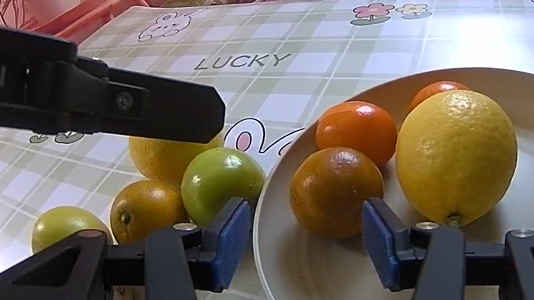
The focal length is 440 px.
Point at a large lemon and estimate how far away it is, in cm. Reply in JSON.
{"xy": [456, 155], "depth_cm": 15.8}
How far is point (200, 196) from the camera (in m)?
0.20
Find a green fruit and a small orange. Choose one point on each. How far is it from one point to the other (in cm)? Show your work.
Green fruit: pixel (221, 182), depth: about 19.9 cm
Small orange: pixel (147, 208), depth: about 19.5 cm
Difference in the image plane: about 3.9 cm
Depth difference = 19.9 - 19.5 = 0.4 cm
Distance = sqrt(difference in the image plane^2 + depth difference^2) = sqrt(3.9^2 + 0.4^2) = 3.9 cm
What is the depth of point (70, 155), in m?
0.32
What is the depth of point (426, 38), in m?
0.34
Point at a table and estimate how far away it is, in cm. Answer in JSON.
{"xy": [509, 41], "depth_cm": 30.8}
